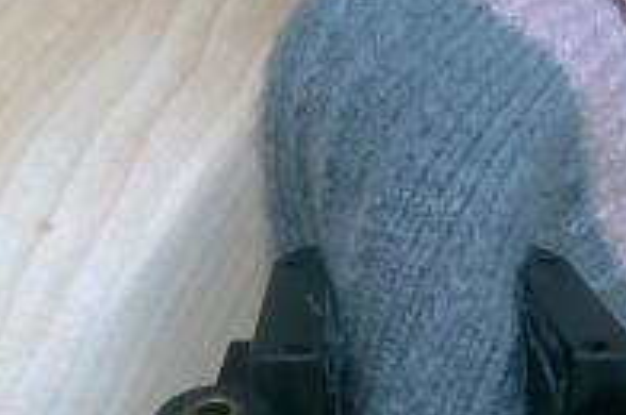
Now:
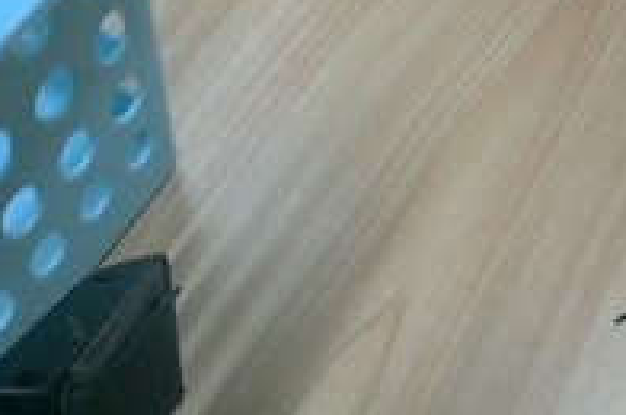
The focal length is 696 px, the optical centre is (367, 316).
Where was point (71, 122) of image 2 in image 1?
out of view
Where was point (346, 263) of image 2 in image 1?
out of view
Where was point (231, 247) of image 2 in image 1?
out of view
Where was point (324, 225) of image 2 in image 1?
out of view
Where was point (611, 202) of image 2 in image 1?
out of view
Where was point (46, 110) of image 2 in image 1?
out of view
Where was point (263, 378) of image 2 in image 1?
out of view
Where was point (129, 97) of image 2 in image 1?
out of view
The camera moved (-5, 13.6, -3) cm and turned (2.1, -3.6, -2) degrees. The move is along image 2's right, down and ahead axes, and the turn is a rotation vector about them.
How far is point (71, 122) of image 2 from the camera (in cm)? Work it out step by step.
In image 1: out of view, so can't triangulate
Depth: about 11.8 cm
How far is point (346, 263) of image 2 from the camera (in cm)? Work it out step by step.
In image 1: out of view, so can't triangulate
Depth: about 16.4 cm
